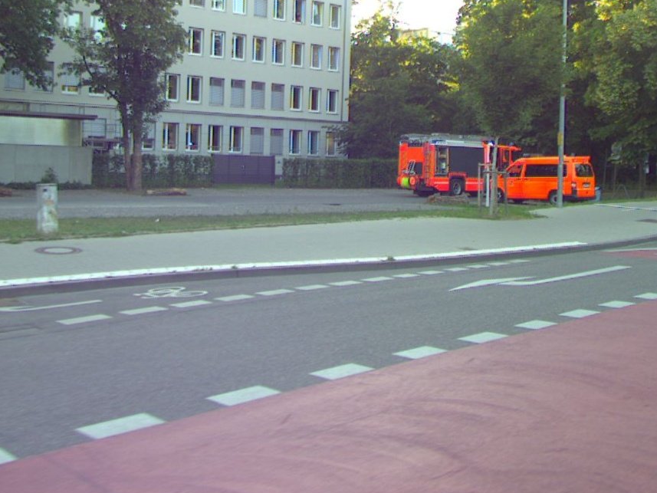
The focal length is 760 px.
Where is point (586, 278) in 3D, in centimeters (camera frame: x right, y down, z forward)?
(365, 41, 1168)

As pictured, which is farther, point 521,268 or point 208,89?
point 208,89

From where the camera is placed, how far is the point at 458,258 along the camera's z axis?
45.7ft

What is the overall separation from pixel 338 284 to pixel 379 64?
6191cm

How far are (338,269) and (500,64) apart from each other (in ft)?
38.6

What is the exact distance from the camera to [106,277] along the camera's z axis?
995cm

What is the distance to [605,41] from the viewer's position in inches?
1650

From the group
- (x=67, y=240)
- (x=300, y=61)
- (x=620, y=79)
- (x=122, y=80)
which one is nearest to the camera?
(x=67, y=240)

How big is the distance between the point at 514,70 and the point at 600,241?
6.62 metres

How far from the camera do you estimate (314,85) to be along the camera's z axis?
5788cm

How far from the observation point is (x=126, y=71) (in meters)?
34.8

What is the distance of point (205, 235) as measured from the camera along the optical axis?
14.1m

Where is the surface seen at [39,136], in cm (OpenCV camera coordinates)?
(-1389, -500, 3491)

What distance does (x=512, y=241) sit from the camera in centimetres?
1606

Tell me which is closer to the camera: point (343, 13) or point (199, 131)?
point (199, 131)

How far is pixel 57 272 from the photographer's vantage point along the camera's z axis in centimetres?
1002

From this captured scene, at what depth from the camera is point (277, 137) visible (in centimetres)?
5580

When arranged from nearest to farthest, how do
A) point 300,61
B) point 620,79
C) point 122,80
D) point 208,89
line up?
1. point 122,80
2. point 620,79
3. point 208,89
4. point 300,61

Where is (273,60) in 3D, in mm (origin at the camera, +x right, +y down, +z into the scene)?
(-4053, -13044, 54887)

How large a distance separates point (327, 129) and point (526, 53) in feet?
126

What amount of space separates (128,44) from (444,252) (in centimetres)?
2195

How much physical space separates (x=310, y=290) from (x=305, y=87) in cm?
4872

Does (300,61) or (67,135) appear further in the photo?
(300,61)
